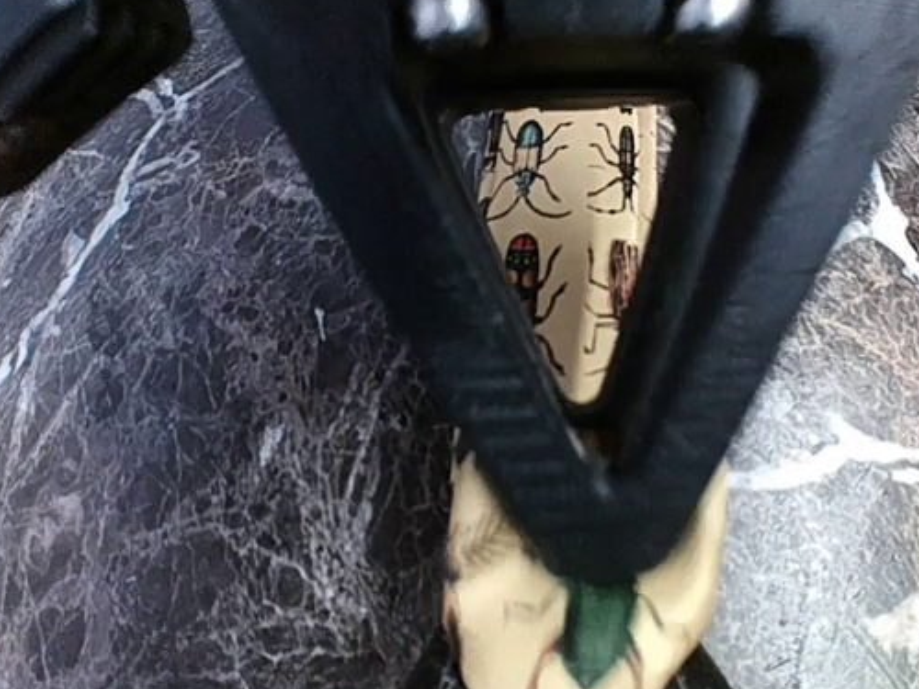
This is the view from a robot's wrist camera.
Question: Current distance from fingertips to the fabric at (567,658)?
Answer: about 28 millimetres

